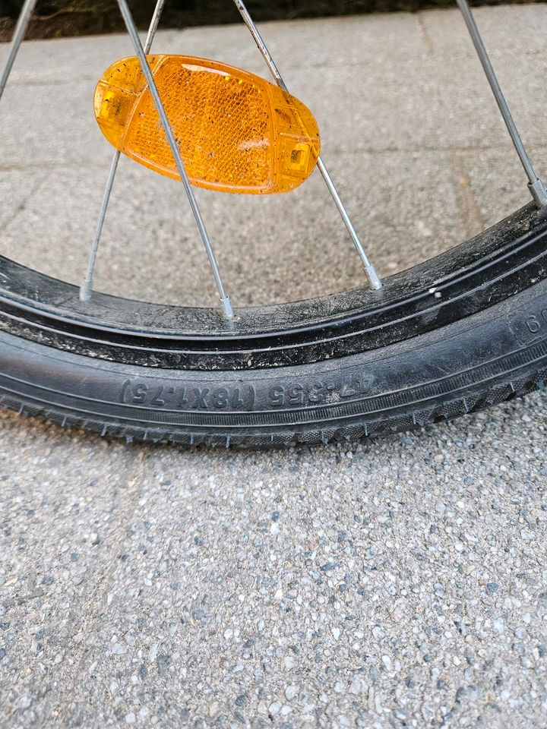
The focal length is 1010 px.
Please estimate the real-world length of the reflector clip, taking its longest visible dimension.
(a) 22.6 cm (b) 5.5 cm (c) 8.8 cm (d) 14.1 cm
c
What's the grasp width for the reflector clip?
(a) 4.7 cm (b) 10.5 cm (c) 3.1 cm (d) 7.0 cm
a
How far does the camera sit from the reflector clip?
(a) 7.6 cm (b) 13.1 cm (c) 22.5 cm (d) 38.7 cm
d
